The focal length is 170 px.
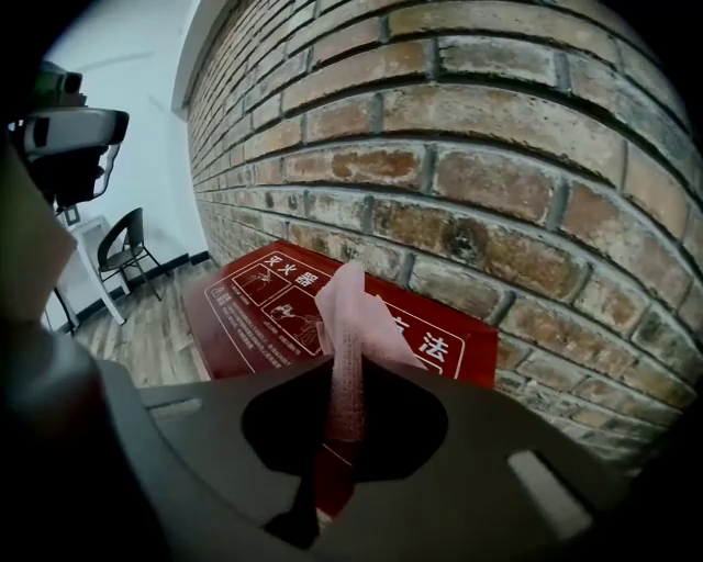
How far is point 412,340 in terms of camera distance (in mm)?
129

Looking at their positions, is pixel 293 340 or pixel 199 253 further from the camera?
pixel 199 253

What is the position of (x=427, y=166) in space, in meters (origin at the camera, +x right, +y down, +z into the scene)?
(0.072, -0.104, 0.133)

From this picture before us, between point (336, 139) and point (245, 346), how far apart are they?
248mm

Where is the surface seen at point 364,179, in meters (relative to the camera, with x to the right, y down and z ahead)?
(0.014, -0.113, 0.178)

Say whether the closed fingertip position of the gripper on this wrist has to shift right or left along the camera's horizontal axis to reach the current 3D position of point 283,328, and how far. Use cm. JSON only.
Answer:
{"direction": "left", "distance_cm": 5.5}

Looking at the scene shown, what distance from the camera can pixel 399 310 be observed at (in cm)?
15.8

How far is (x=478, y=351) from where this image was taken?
4.56 inches

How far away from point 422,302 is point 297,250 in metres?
0.199

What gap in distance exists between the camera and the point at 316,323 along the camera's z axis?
145 millimetres

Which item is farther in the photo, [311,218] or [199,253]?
[199,253]

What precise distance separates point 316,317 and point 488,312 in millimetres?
183

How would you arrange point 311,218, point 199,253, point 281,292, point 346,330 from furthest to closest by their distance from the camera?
point 199,253 > point 311,218 > point 281,292 > point 346,330

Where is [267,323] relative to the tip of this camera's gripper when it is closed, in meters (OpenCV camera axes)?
(-0.074, -0.008, 0.038)

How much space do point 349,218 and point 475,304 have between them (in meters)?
0.185

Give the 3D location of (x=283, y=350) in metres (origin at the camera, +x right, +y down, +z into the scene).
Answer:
(-0.056, 0.061, 0.122)

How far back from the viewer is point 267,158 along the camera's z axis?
265 millimetres

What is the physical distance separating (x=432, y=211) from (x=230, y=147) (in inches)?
22.43

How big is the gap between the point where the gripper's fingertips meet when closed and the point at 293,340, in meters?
0.048

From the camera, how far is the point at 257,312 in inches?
6.08

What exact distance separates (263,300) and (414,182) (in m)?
0.202

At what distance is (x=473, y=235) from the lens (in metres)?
0.134

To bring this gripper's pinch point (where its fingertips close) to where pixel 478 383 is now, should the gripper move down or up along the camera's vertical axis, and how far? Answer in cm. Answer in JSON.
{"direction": "down", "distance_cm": 3.0}

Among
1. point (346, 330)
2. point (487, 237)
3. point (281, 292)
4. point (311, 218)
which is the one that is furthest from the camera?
point (311, 218)

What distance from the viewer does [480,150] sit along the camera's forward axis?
99mm

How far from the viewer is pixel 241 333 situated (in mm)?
134

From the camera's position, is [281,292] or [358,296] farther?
[281,292]
